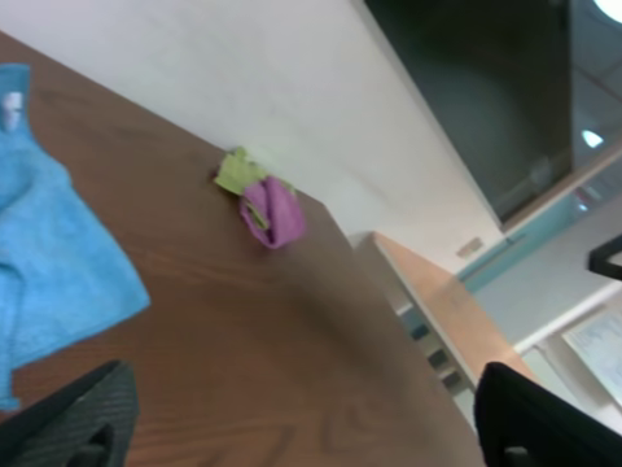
Aligning the TCP with the cloth at 12,280 requires a shift to the left.
